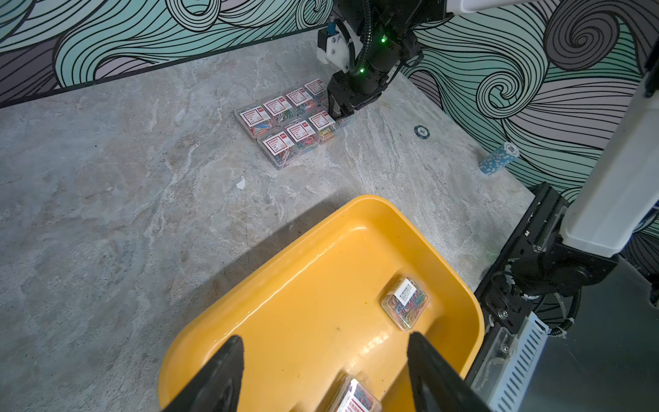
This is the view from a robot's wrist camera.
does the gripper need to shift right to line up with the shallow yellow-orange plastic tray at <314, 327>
nope

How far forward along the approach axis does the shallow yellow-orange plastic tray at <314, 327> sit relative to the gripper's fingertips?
Close to 0.155 m.

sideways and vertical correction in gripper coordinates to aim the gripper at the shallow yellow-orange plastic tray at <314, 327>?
Shift 0.015 m to the left and 0.192 m down.

